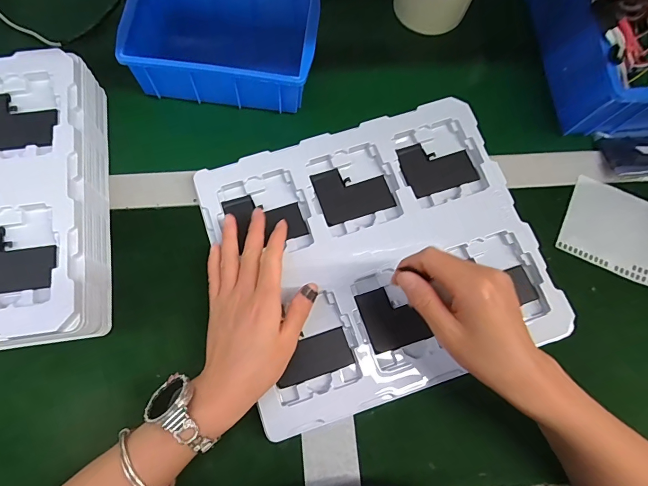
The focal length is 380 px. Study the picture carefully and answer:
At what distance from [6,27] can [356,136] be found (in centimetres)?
45.8

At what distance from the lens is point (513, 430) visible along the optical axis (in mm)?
353

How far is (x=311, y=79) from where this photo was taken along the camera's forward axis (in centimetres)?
67.5

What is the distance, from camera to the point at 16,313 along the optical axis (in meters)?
0.296

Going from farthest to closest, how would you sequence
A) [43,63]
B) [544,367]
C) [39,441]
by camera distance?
[43,63] > [39,441] > [544,367]

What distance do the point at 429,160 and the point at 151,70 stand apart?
1.044 ft

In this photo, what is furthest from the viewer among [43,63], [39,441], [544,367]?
[43,63]

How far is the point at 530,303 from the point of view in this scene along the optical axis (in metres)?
0.398

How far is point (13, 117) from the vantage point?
0.353 meters

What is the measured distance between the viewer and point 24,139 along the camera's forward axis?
13.62 inches

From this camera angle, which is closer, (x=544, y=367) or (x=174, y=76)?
(x=544, y=367)

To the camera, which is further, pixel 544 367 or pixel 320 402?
pixel 320 402

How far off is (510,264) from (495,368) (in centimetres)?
16.8

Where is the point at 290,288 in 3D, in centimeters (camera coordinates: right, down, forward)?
(-3.5, 4.6, 37.7)

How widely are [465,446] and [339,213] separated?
0.257m

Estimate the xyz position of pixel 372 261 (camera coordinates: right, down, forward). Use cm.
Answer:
(4.8, 2.0, 39.0)

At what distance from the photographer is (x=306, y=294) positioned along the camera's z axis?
0.336 m

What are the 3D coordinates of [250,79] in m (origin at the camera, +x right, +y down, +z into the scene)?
(-0.078, -0.171, 0.397)

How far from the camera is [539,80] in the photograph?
51.3 centimetres

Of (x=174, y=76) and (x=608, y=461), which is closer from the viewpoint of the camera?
(x=608, y=461)

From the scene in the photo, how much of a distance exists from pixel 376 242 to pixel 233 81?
0.229 meters

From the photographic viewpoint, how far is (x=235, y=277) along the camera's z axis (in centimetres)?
34.3

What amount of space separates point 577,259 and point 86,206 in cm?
49.8
